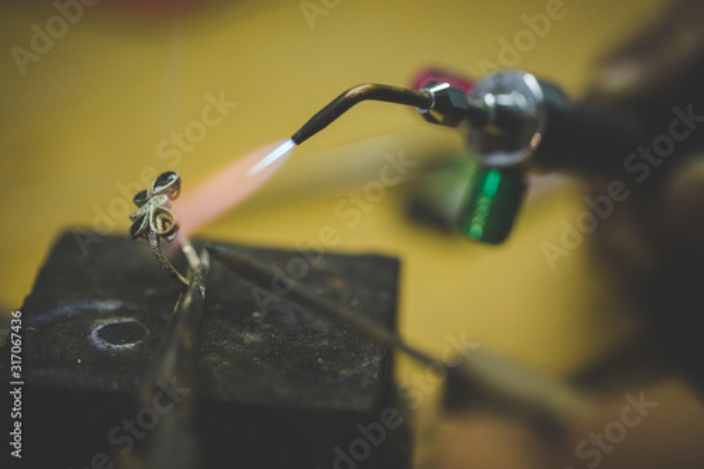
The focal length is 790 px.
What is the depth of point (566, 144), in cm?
30.1
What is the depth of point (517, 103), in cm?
28.8
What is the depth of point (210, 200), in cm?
28.0
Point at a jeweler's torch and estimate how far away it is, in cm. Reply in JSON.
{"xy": [506, 135], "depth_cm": 29.3}
